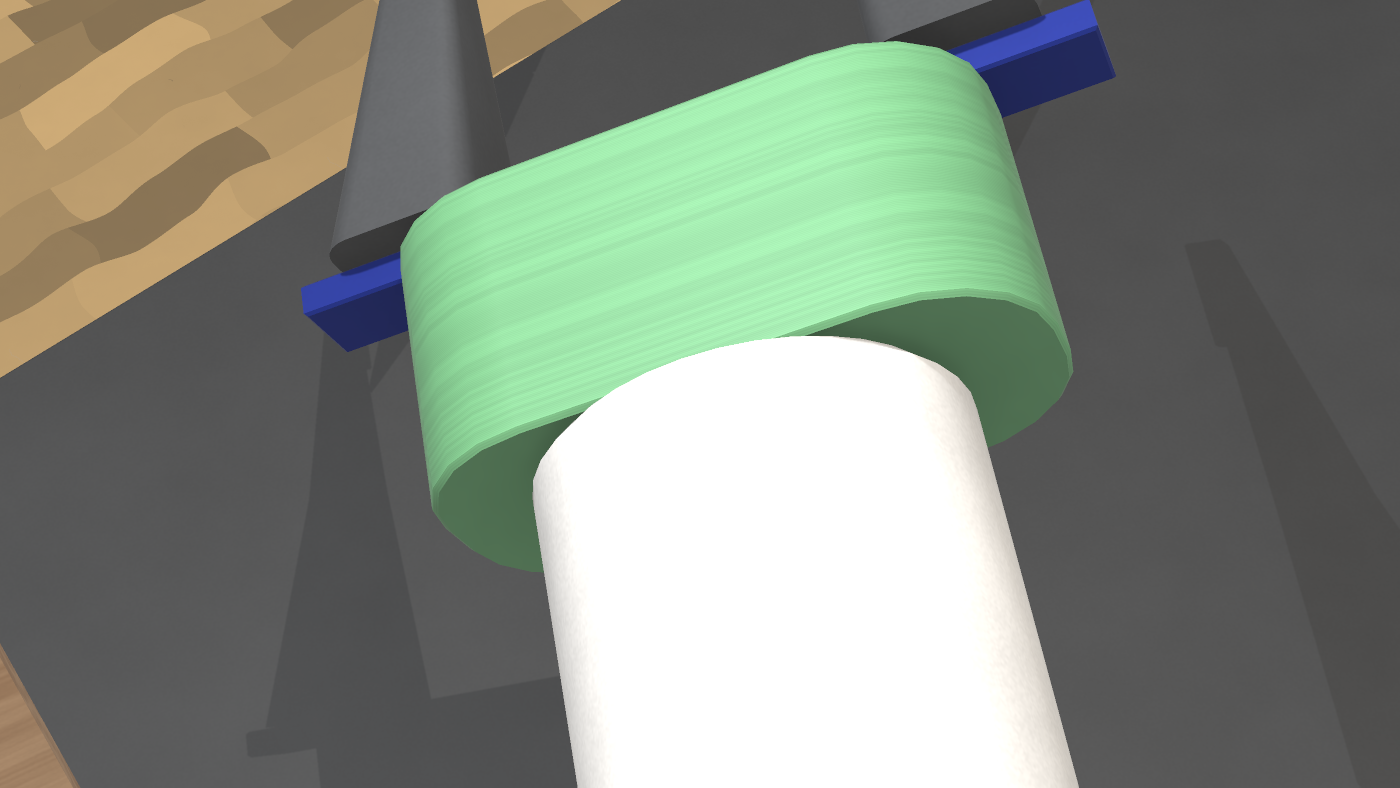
<question>Please give distance of the surface at (802,75) from the surface at (49,762). I need it in centimeters. No need to be exact.</question>
<answer>Approximately 22 cm</answer>
<question>Quick one: depth of the surface at (81,765), in centimeters? No need to be exact.</question>
<answer>Approximately 55 cm</answer>
<question>depth from camera for the surface at (468,425)
I need it in centimeters. No need to be exact.</question>
<answer>Approximately 33 cm</answer>
<question>Work out how far the surface at (332,150) is from the camera's viewpoint. I need it in centimeters. No need to be exact.</question>
<answer>Approximately 174 cm</answer>
<question>Quick one: depth of the surface at (1225,499), in centimeters? No need to be exact.</question>
<answer>Approximately 58 cm</answer>
<question>Estimate depth: the surface at (486,441). I need it in centimeters. No need to be exact.</question>
<answer>Approximately 33 cm</answer>
<question>Work out how far the surface at (802,75) is from the camera's viewpoint. I need it in centimeters. No need to be exact.</question>
<answer>Approximately 34 cm</answer>
<question>What is the true 3D distance from the surface at (332,150) to the surface at (1225,499), in centimeters? No need to be exact.</question>
<answer>Approximately 124 cm</answer>
